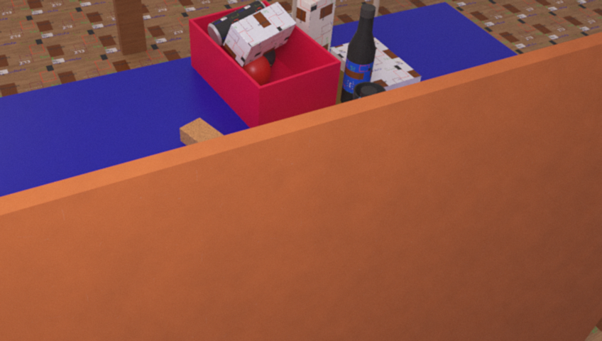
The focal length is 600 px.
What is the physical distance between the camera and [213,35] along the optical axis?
1.322 m

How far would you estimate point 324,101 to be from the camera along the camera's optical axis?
4.277 ft

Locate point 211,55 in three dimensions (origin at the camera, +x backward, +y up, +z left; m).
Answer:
(-1.303, 0.248, 0.192)

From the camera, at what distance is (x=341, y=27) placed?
5.261ft

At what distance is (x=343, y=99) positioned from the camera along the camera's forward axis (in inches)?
52.91

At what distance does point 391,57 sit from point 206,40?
449mm

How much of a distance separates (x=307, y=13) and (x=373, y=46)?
0.602 feet

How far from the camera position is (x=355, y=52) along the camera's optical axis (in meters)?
1.251

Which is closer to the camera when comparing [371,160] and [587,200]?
[371,160]

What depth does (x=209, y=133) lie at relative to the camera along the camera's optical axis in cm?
119.2

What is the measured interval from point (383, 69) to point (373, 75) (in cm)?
3.8

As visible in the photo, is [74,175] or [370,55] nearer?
[74,175]

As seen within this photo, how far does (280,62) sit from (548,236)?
28.96 inches

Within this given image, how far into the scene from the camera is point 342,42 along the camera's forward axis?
1548mm

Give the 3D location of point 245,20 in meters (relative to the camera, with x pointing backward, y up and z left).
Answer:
(-1.255, 0.311, 0.116)

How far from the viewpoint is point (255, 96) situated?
1196mm
